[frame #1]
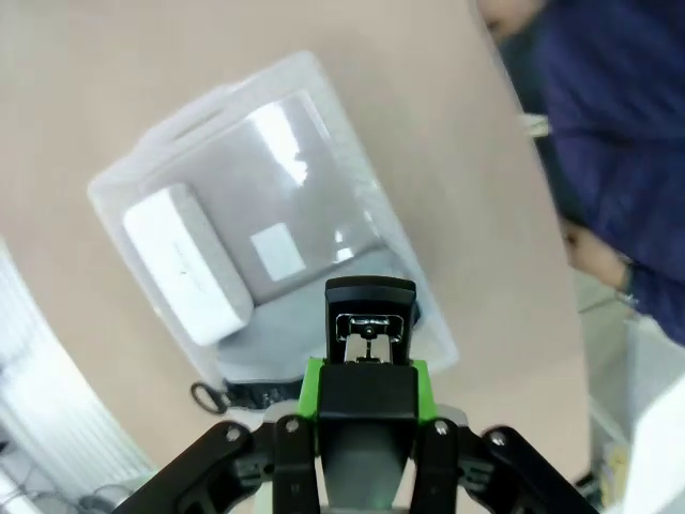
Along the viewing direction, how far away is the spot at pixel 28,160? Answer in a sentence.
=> From where the picture was taken, the spot at pixel 28,160 is about 32.4 centimeters away.
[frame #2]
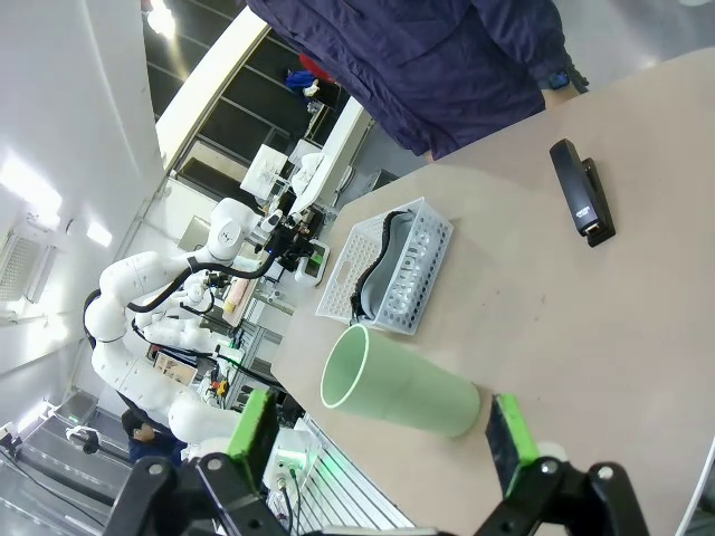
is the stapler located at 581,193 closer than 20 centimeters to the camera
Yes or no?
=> No.
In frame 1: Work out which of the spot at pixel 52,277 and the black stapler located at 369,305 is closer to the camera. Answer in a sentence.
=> Looking at the spot at pixel 52,277 and the black stapler located at 369,305, what sits nearer the lens is the black stapler located at 369,305.
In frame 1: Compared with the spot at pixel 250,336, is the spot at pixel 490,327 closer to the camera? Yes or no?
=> No.
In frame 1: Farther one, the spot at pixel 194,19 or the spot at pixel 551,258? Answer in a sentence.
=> Between the spot at pixel 194,19 and the spot at pixel 551,258, the more distant from the lens is the spot at pixel 551,258.
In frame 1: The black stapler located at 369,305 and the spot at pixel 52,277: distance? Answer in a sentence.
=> The Euclidean distance from the black stapler located at 369,305 to the spot at pixel 52,277 measures 41.8 centimeters.
